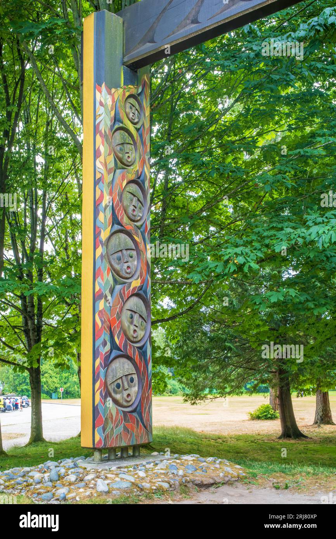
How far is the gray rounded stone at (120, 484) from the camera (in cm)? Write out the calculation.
Edges: (110, 484), (131, 485)
Actual size: about 25.2 cm
Size in the image = sqrt((131 - 110)^2 + (485 - 484)^2) = 21 px
Focal length: about 480 px
Distance from the camera = focal length * actual size / size in the image = 480 * 25.2 / 21 = 576.0 cm
